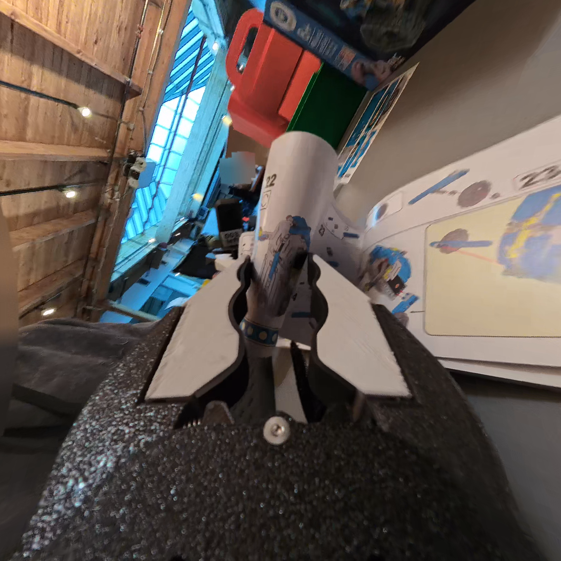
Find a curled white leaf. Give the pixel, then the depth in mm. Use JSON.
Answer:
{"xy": [299, 188], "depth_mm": 129}

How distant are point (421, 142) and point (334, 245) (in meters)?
0.161

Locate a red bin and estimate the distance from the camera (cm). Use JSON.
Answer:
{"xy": [264, 82], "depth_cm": 62.3}

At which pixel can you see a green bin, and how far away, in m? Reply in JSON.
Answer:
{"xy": [327, 109], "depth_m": 0.472}

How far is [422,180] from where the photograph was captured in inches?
7.42

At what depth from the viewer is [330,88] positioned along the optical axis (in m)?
0.459

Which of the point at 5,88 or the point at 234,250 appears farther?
the point at 5,88

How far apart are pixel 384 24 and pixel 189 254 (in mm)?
1395

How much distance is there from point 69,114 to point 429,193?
4.986 metres

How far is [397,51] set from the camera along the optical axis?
34.7 centimetres

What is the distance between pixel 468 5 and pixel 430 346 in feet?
1.267

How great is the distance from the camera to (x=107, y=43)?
337.1cm

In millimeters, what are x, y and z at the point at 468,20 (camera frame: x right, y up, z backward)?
(201, 277, -251)

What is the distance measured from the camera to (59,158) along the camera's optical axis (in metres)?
3.159

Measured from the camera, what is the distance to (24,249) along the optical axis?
350.8 centimetres

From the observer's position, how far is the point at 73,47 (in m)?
2.664

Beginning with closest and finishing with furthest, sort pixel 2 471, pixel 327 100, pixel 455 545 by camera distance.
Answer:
pixel 455 545
pixel 2 471
pixel 327 100

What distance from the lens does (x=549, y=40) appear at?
0.507 feet

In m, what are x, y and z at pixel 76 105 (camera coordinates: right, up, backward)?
(-2.849, 2.449, -3.290)

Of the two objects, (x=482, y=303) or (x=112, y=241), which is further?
(x=112, y=241)
